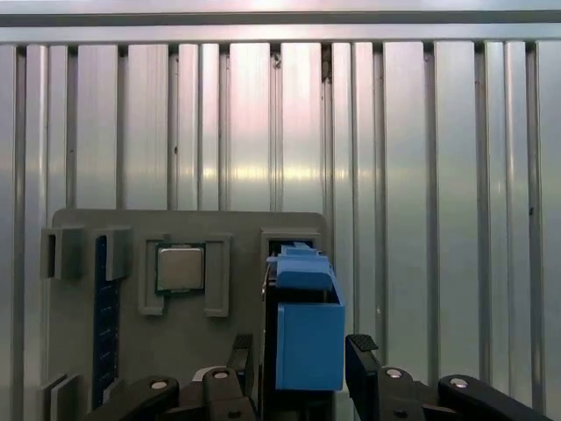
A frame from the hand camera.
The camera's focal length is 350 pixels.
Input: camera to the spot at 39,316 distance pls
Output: 26.6 cm.
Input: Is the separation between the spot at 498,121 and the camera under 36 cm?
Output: Yes.
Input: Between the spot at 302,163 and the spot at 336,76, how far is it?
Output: 7.3 cm.
